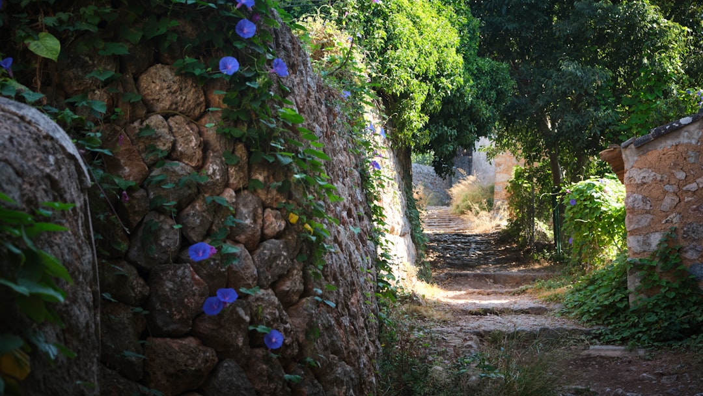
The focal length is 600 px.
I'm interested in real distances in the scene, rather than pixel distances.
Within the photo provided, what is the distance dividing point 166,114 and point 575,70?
30.4ft

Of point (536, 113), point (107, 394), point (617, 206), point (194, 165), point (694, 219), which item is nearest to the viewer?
point (107, 394)

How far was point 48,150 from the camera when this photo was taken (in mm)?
1488

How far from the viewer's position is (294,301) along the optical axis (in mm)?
2469

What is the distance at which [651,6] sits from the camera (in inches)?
396

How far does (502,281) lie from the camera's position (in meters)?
9.80

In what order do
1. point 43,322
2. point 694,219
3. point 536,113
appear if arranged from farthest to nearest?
1. point 536,113
2. point 694,219
3. point 43,322

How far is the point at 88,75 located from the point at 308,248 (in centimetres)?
109

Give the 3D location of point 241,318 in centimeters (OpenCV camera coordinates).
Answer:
(-40, 44, 218)

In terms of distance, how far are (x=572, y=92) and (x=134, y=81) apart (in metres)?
9.75

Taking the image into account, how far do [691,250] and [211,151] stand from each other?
4624mm

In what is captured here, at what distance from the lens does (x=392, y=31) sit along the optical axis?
25.6 ft

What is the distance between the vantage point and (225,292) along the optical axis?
2.09 meters

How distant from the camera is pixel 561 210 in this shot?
11.6 m

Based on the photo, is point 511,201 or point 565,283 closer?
point 565,283

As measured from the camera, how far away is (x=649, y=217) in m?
5.48

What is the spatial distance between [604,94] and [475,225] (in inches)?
232

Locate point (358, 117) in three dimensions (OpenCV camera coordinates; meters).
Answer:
(0.06, -0.66, 4.86)

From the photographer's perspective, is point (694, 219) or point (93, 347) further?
point (694, 219)

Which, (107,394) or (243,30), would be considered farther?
(243,30)

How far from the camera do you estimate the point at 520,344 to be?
479 cm

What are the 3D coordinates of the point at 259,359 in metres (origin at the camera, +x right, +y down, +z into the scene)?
(-0.34, 0.60, 2.23)

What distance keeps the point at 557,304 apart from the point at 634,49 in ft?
19.1
